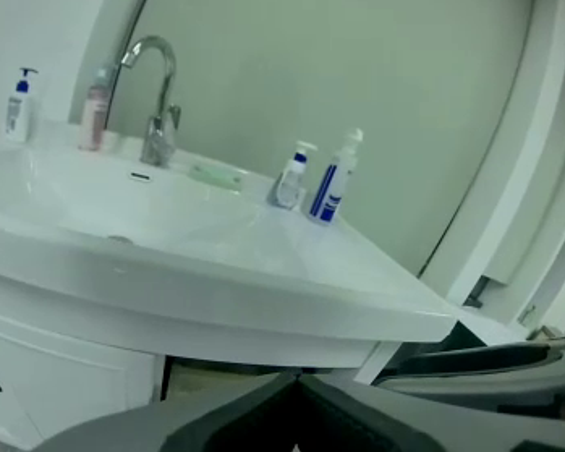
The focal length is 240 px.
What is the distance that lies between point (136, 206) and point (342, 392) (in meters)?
0.513

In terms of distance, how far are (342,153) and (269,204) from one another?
0.210m

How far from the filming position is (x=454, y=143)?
95.5cm

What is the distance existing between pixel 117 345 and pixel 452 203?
4.480 feet

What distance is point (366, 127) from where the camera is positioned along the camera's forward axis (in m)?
0.857

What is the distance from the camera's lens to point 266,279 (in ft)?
0.662

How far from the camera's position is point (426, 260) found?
3.883ft

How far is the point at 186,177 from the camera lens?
52.1cm

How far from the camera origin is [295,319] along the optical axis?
21.1 cm

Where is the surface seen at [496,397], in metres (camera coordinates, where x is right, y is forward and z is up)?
(0.079, 0.058, -0.062)

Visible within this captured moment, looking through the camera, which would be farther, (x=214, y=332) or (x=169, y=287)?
(x=214, y=332)

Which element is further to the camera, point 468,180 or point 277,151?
point 468,180

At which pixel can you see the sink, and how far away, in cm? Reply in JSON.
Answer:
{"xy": [96, 222], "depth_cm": 43.7}

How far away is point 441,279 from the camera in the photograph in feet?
3.614

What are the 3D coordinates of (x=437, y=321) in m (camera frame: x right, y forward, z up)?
(0.202, 0.267, -0.120)

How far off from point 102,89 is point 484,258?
1.579m

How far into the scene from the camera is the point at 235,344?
256mm
